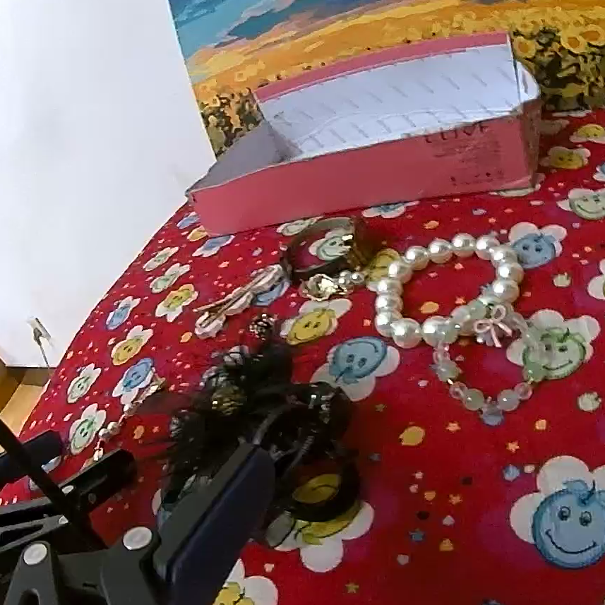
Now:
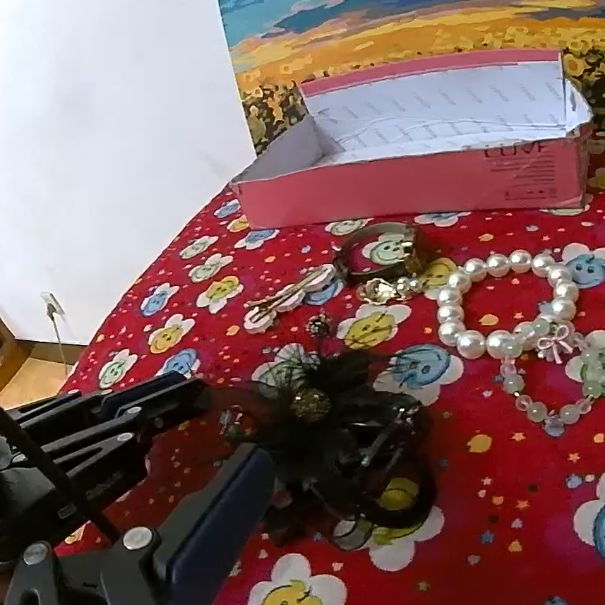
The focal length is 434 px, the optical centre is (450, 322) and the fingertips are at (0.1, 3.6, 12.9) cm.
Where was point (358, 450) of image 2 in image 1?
[290, 445]
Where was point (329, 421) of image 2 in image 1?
[242, 414]
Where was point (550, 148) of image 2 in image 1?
[493, 128]
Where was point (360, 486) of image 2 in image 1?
[288, 483]
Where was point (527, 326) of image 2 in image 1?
[463, 310]
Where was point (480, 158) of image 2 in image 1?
[422, 144]
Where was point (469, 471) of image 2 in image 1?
[401, 465]
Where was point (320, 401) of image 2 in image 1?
[234, 394]
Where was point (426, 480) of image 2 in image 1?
[350, 473]
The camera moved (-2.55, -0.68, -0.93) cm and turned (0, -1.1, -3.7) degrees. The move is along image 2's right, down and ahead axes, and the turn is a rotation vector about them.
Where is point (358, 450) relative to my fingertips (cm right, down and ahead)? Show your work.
Same point in image 1: (290, 445)
Lens distortion: too large to triangulate
Depth ≈ 14.3 cm
Right of the camera ≈ -3.2 cm
Down from the camera ≈ 4.4 cm
Offset = (right, down, depth) - fingertips = (-3.2, 4.4, 14.3) - (0.1, 3.6, 12.9) = (-3.3, 0.8, 1.4) cm
If I closed now, would that point be between the fingertips? maybe
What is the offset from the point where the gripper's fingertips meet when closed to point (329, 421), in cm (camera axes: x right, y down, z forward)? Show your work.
Same point in image 1: (242, 414)
Lens distortion: too large to triangulate
Depth ≈ 14.8 cm
Right of the camera ≈ -4.3 cm
Down from the camera ≈ 3.5 cm
Offset = (right, down, depth) - fingertips = (-4.3, 3.5, 14.8) - (0.1, 3.6, 12.9) = (-4.4, -0.1, 1.9) cm
If I closed now, would that point be between the fingertips? no
